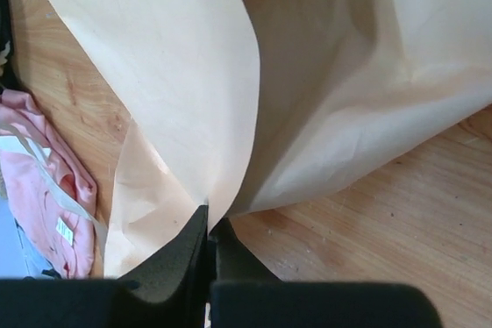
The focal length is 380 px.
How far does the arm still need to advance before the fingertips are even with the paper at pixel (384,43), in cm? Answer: approx. 4.9cm
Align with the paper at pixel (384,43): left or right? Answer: right
